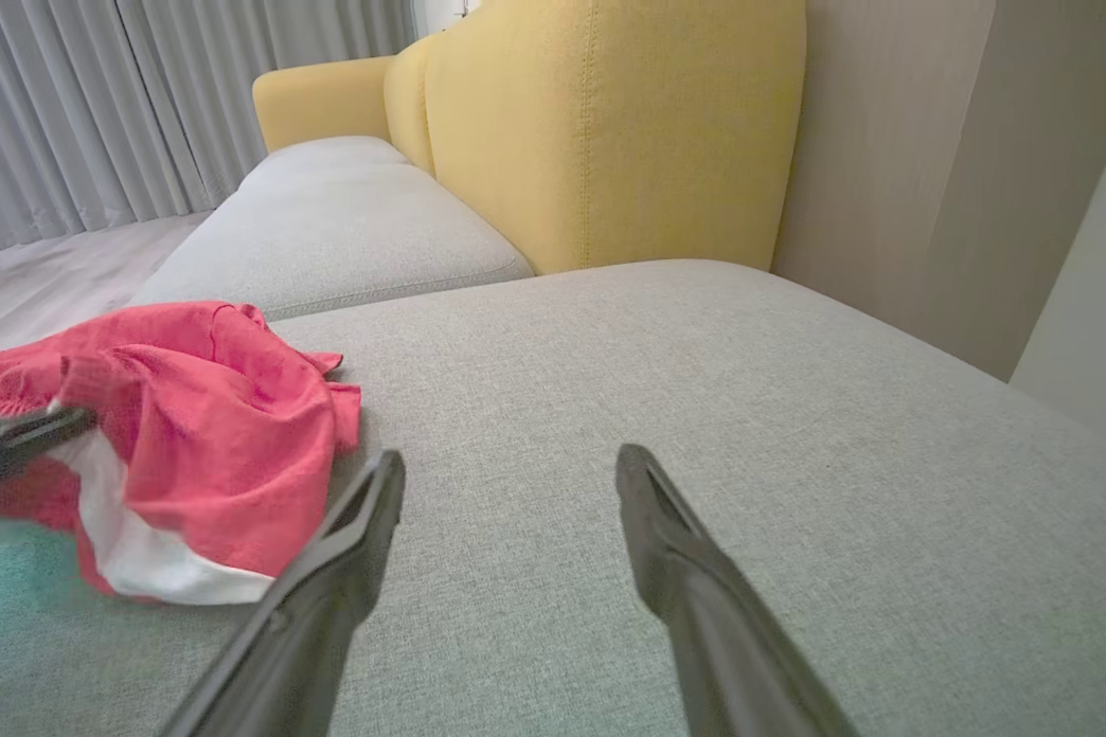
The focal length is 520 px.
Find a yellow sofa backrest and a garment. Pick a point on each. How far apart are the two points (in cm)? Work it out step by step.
Yellow sofa backrest: at (592, 112), depth ≈ 57.5 cm
Garment: at (183, 490), depth ≈ 22.2 cm
Offset across the image ≈ 44.2 cm
Depth offset = 57.5 − 22.2 = 35.3 cm
Total distance = √(offset across the image² + depth offset²) = √(44.2² + 35.3²) = 56.6 cm
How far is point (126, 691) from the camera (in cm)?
18.7
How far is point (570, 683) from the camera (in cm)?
18.4
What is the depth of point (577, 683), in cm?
18.4
